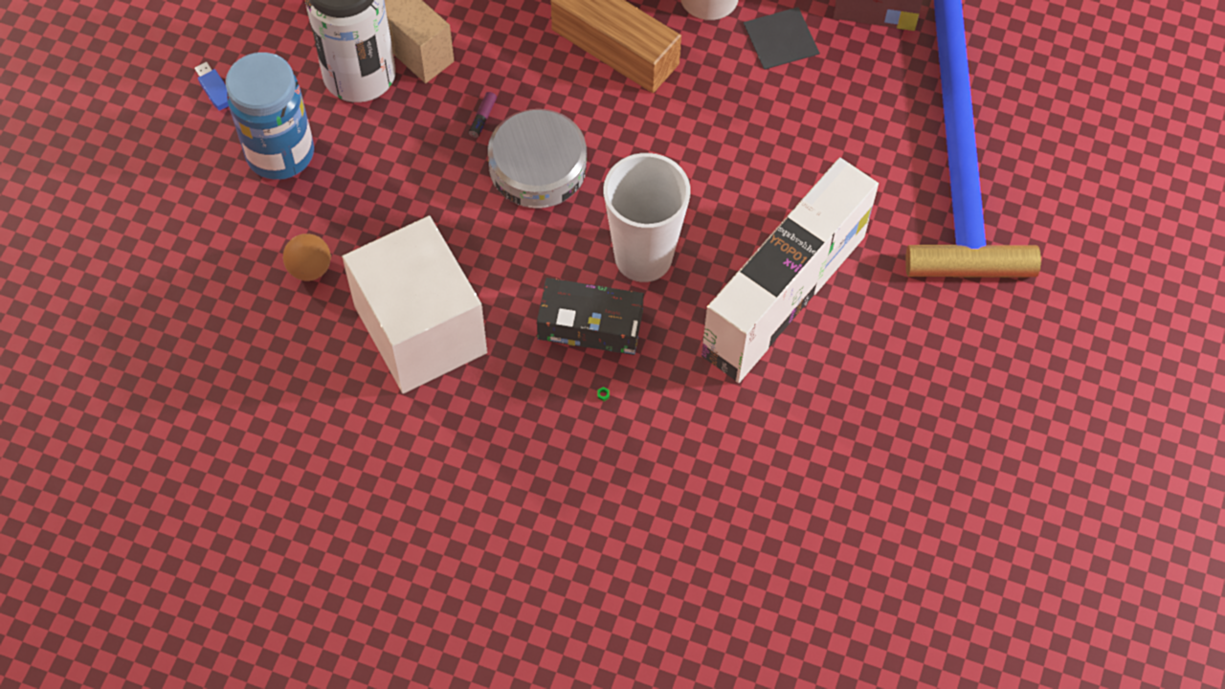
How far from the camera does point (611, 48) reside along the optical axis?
5.436 feet

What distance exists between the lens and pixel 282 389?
1.539 m

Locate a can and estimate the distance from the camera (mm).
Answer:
[537, 158], 1600 mm

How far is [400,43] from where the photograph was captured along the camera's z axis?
5.431 ft

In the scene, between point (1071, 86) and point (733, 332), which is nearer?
point (733, 332)

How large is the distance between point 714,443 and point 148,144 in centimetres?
57.0

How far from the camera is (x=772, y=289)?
1481mm

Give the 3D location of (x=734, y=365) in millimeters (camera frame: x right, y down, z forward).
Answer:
(100, 17, 1523)

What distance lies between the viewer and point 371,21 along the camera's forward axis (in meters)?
1.568

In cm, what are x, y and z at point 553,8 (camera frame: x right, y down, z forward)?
(-5.3, -30.2, 166.8)

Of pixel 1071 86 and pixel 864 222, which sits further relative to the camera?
pixel 1071 86

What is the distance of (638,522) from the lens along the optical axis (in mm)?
1490

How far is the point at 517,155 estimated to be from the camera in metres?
1.601

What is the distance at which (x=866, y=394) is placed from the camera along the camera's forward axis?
154.2 centimetres

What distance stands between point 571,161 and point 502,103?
109 millimetres

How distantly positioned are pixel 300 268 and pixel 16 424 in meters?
0.264

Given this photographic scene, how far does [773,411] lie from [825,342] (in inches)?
3.12
